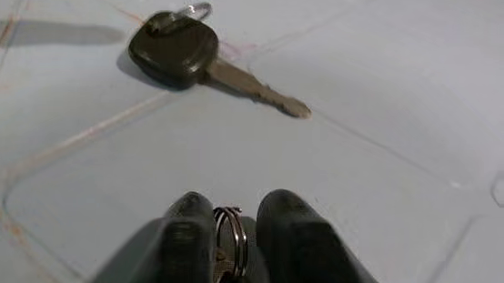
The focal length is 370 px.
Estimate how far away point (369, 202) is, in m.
0.12
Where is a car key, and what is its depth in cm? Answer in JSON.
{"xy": [177, 52], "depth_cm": 14.8}
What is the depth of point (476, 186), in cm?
13.4
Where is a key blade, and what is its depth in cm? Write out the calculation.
Position in the image: (222, 72)
Endpoints: (209, 66), (310, 114)
Span in the image = √((310 − 209)² + (114 − 66)²) = 112 px
Actual span ≈ 4.6 cm
Distance = focal length × actual span / span in the image = 370 × 4.6 / 112 = 15.2 cm
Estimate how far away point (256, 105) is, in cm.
14.5
